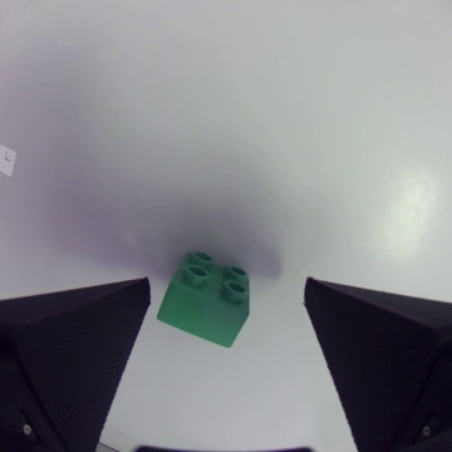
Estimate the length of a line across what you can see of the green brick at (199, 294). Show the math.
Physical span ≈ 3.1 cm
Opposite edges: (169, 282), (248, 315)
Apparent span = sqrt((248 - 169)^2 + (315 - 282)^2) = 86 px
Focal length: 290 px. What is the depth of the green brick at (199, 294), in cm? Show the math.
Depth = focal length * physical span / apparent span = 290 * 3.1 / 86 = 10.5 cm
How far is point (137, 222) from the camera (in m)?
0.128
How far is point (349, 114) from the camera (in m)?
0.113
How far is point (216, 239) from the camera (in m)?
0.128
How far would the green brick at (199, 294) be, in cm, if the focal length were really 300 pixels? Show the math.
Depth = focal length * physical span / apparent span = 300 * 3.1 / 86 = 10.8 cm
